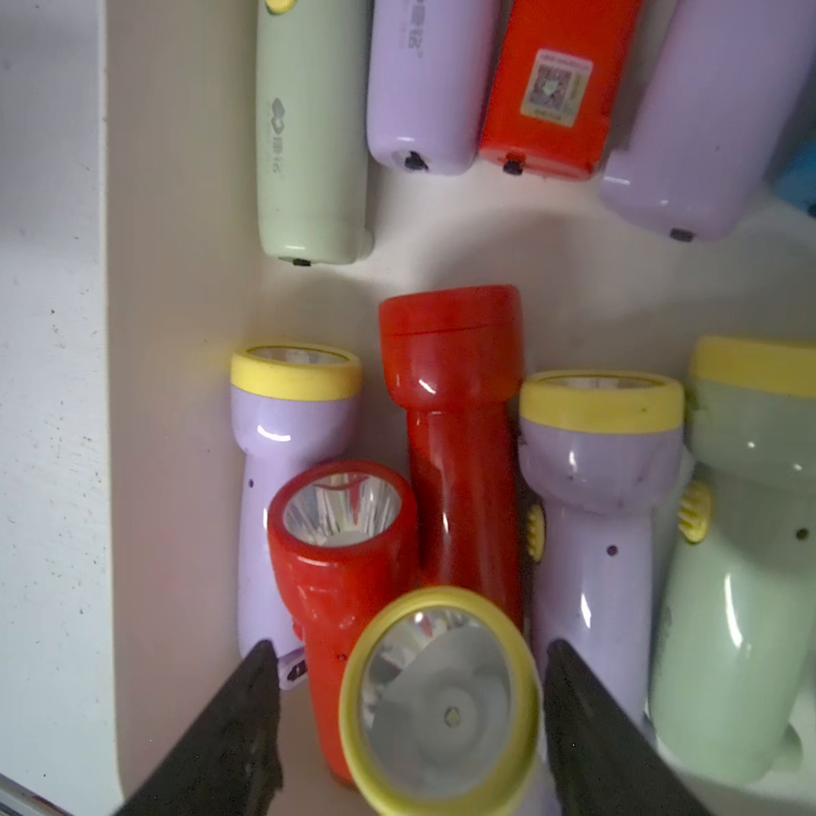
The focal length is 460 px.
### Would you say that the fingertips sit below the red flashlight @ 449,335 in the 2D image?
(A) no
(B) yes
(B)

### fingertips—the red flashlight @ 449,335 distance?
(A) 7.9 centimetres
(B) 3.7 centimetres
(A)

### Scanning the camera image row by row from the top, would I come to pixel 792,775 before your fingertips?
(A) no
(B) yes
(A)

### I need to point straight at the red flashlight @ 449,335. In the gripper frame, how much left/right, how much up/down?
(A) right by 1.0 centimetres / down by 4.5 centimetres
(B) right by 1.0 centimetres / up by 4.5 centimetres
(B)

